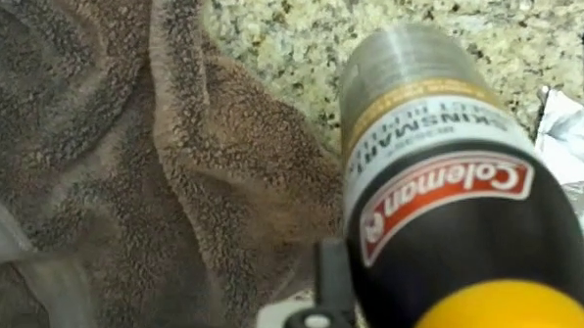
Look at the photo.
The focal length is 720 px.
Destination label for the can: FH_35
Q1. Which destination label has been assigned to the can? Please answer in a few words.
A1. FH_35

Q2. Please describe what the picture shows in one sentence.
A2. The picture shows a Coleman SkinSmart insect repellent can beside a brown, fuzzy cloth on a speckled stone-like surface, with part of a gripper visible at the lower edge.

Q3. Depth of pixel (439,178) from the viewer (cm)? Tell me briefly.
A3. Pixel (439,178) sits 14.6 cm from the camera.

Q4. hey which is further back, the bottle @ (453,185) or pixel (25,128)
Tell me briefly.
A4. As for the bottle @ (453,185) and pixel (25,128), the farther away is pixel (25,128).

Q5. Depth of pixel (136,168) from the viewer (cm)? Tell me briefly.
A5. Pixel (136,168) is at a depth of 41.2 cm.

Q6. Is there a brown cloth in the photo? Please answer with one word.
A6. Yes

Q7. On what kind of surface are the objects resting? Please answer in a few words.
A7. A speckled, granite-like countertop

